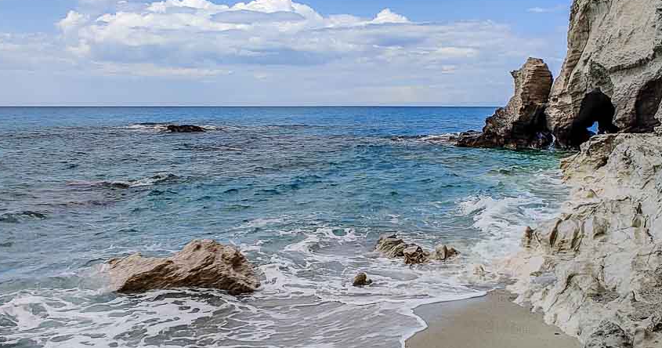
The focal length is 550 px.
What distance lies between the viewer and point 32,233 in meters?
11.9

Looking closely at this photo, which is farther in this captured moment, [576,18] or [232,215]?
[576,18]

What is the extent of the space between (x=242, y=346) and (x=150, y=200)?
11.0m

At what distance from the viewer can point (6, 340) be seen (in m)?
6.41

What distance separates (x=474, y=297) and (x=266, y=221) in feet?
22.7

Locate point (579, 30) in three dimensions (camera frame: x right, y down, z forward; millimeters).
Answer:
(11737, -6697, 25946)

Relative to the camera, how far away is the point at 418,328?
6.31 m

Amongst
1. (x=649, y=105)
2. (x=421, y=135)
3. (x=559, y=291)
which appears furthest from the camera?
(x=421, y=135)

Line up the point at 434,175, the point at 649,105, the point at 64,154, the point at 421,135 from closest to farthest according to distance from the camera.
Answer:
the point at 649,105 < the point at 434,175 < the point at 64,154 < the point at 421,135

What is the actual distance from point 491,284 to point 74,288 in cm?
622

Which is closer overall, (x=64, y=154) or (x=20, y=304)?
(x=20, y=304)

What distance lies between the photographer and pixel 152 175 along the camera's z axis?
21423 millimetres

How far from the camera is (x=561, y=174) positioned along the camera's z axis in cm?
1916

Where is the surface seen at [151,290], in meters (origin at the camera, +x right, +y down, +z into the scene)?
(-2.62, 1.73, 8.01)

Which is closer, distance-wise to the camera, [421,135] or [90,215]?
[90,215]

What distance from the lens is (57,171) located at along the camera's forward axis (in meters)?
22.4

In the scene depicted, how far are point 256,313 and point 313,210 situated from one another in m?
7.31

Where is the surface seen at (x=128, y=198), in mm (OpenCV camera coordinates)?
(-5946, 786, 16419)

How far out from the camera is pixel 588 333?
203 inches

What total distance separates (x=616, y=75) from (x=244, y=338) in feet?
59.2

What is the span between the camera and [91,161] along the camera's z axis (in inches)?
1041

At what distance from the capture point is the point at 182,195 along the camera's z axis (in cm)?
1715

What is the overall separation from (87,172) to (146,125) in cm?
4146
